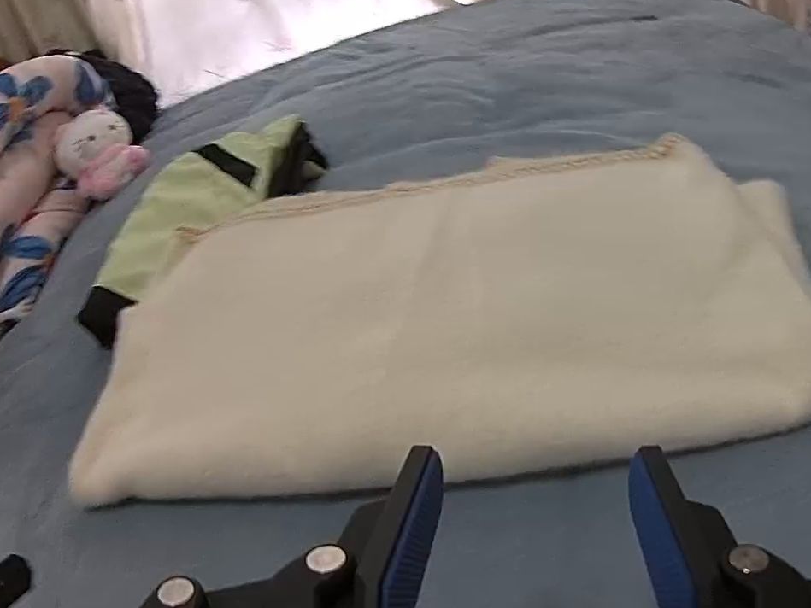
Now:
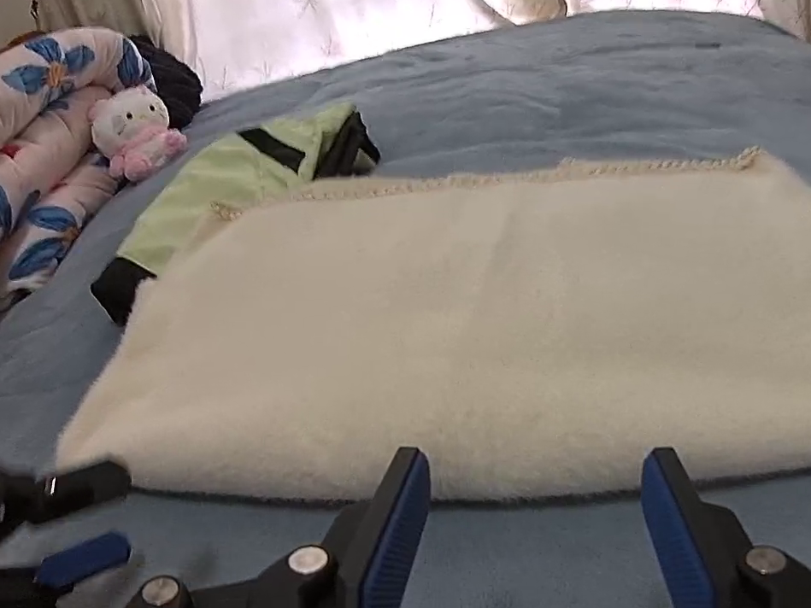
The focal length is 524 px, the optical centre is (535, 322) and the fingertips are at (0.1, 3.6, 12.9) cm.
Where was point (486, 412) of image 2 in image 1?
[414, 414]
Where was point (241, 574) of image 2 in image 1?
[256, 574]
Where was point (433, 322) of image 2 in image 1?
[373, 333]
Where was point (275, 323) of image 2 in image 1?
[242, 343]
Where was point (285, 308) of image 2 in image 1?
[249, 329]
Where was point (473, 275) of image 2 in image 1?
[408, 282]
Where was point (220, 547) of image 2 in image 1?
[214, 549]
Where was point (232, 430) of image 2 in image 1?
[214, 445]
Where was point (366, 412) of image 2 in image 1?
[321, 419]
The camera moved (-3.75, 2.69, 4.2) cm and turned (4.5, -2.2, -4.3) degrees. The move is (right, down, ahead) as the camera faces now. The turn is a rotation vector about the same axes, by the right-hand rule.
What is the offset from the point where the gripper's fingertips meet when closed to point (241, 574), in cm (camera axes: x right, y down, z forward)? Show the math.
Match in image 1: (256, 574)
Lens distortion: too large to triangulate
Depth by eye ~ 20.0 cm
Right of the camera ~ -14.0 cm
Down from the camera ~ 12.0 cm
Offset = (right, down, depth) - fingertips = (-14.0, 12.0, 20.0) - (0.1, 3.6, 12.9) = (-14.1, 8.4, 7.1) cm
If I closed now, would that point be between the fingertips? no
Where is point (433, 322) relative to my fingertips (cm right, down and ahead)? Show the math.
Match in image 1: (373, 333)
Lens distortion: too large to triangulate
Depth by eye ~ 29.3 cm
Right of the camera = (x - centre x) * depth / focal length = (433 - 535) * 29.3 / 524 = -5.7 cm
Down from the camera = (y - centre y) * depth / focal length = (322 - 322) * 29.3 / 524 = 0.0 cm
Offset = (right, down, depth) - fingertips = (-5.7, 0.0, 29.3) - (0.1, 3.6, 12.9) = (-5.8, -3.6, 16.4) cm
If I closed now, would that point be between the fingertips? no
